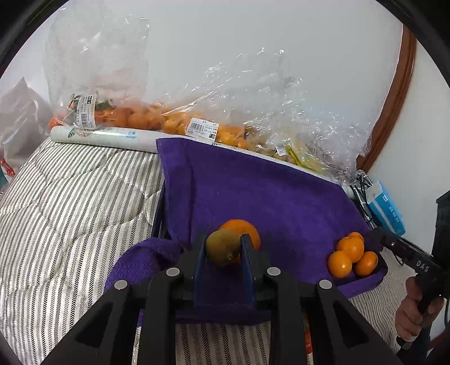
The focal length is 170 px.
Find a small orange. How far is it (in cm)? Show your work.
Position in the image: (239, 226)
Endpoints: (227, 221), (260, 241)
Size in pixels = √((260 − 227)² + (241 − 221)²) = 39 px
Real size ≈ 3.6 cm
Depth = focal length × real size / size in pixels = 170 × 3.6 / 39 = 15.7 cm
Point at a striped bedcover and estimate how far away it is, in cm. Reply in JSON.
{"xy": [78, 204], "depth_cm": 14.3}
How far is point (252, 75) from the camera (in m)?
0.275
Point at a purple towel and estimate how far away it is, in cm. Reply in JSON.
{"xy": [300, 214], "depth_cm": 24.1}
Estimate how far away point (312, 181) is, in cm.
28.6
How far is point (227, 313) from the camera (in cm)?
9.4
